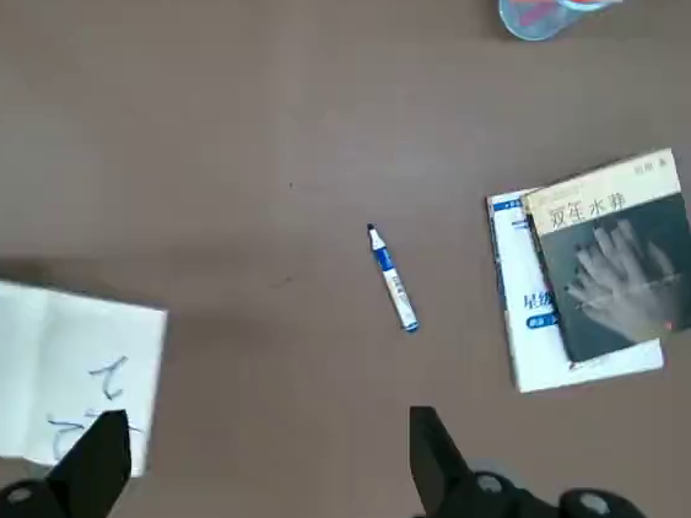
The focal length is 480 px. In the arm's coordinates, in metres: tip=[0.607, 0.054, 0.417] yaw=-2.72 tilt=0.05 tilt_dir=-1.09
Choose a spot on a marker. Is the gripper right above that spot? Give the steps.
Marker: at (394, 285)
Going straight down, the gripper lands at: (295, 266)
Gap right in the image ≈ 0.117 m
Gap up in the image ≈ -0.023 m
Image right, in the arm's axes = (cos(yaw), sin(yaw)) = (cos(-2.72), sin(-2.72)) = (-0.912, -0.409)
Image up, in the arm's axes = (-sin(yaw), cos(yaw)) = (0.409, -0.912)
Move = gap right × image right + gap up × image up = 0.117 × (-0.912, -0.409) + (-0.023) × (0.409, -0.912) = (-0.116, -0.027) m
Target = tip + move = (0.607, 0.054) + (-0.116, -0.027) = (0.491, 0.027) m
Length of the move = √((-0.116)² + (-0.027)²) = 0.119 m
Lined up (within 0.02 m)? 0.119 ≥ 0.02, so no
